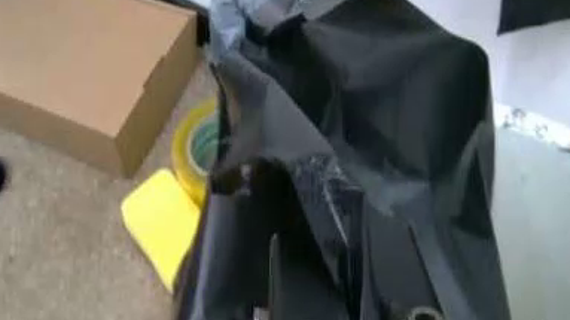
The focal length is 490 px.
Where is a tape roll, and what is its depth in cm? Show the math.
Pixel: (198, 133)
Edges: (188, 194), (198, 104)
Size in the image = sqrt((198 - 188)**2 + (194 - 104)**2) = 91 px
True size ~ 10.1 cm
Distance from the camera = focal length * true size / size in the image = 490 * 10.1 / 91 = 54.4 cm
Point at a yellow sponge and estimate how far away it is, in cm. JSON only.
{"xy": [161, 215], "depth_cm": 54.5}
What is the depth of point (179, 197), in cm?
55.5
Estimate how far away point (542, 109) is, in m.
0.480
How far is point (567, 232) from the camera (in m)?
0.263
